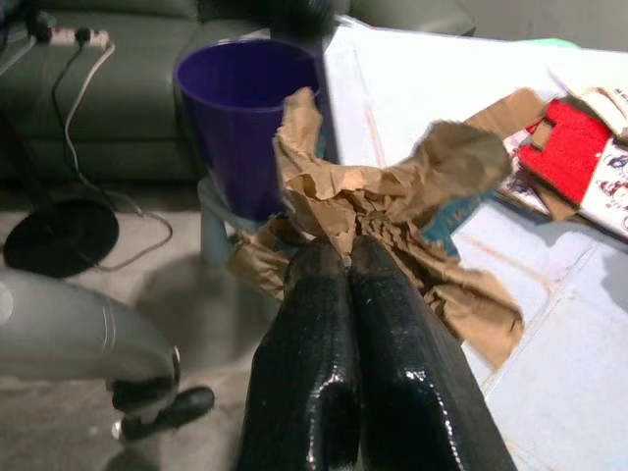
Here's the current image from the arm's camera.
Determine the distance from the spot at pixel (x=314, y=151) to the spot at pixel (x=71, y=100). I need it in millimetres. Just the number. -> 1014
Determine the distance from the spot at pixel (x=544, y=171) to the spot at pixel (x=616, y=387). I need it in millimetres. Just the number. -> 150
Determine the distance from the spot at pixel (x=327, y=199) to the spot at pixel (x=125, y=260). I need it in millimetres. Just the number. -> 1156
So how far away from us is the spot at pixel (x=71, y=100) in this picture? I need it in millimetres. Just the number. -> 927
